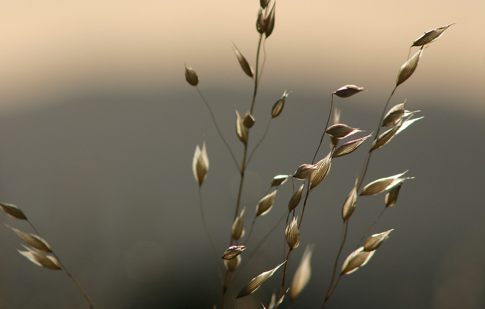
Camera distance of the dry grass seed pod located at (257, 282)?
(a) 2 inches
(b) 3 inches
b
